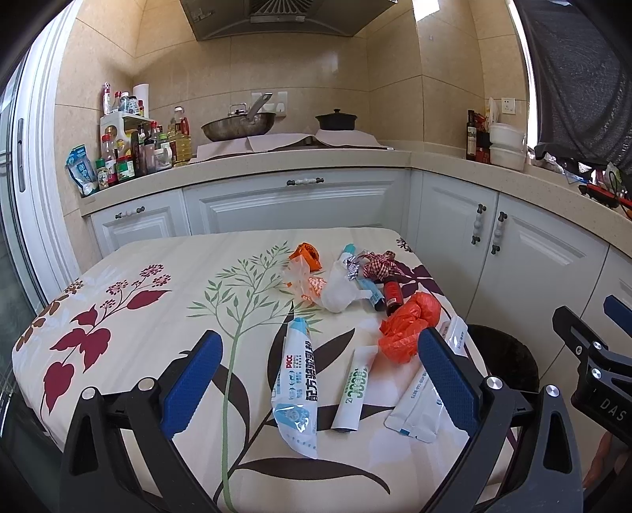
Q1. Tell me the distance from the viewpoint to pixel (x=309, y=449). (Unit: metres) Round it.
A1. 0.14

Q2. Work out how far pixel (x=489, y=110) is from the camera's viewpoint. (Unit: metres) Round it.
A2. 0.76

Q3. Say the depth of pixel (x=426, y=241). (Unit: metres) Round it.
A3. 0.84

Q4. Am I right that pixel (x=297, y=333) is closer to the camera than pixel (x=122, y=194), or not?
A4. Yes.

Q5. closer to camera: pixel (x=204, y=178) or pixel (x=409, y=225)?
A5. pixel (x=204, y=178)

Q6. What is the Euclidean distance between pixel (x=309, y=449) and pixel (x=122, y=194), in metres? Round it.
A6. 0.83

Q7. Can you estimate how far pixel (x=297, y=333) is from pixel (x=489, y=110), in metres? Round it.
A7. 1.27

